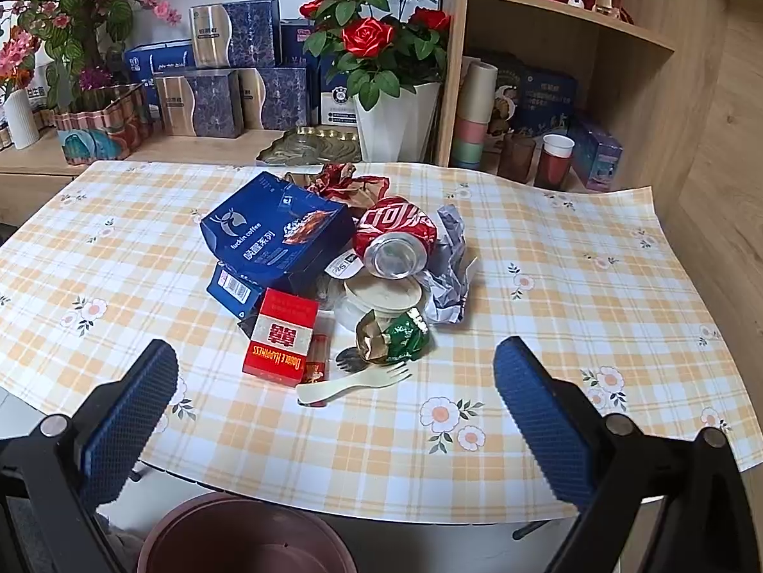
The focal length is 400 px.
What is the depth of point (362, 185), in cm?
57.3
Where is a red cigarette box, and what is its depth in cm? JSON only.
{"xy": [281, 339], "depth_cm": 36.6}
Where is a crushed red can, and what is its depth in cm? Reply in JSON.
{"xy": [395, 237], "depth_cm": 40.9}
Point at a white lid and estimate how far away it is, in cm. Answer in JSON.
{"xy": [555, 145], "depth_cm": 67.7}
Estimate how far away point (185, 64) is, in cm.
94.5
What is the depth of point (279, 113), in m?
0.93
